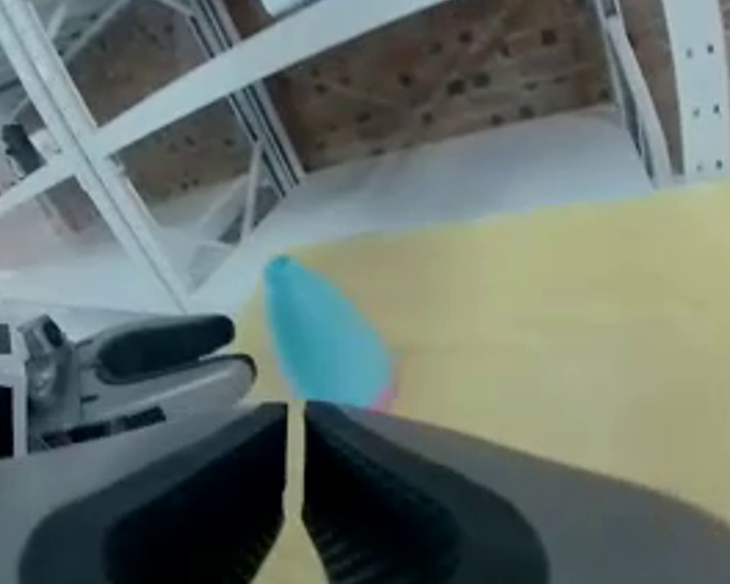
In the comparison between pixel (347, 314) and pixel (253, 112), the closer to the camera is pixel (347, 314).
As far as I can tell, pixel (311, 181) is 1241 mm from the camera.
Of pixel (540, 303) and pixel (432, 289), the one in front from the camera's view is pixel (540, 303).
The depth at pixel (170, 206) is 1549 mm.
In this image, the depth of pixel (623, 1) is roughly 753 mm.
The 3D distance between pixel (347, 314) and pixel (311, 181) comes to 1001 mm.
Pixel (253, 112) lies at a distance from pixel (170, 206) of about 629 mm.
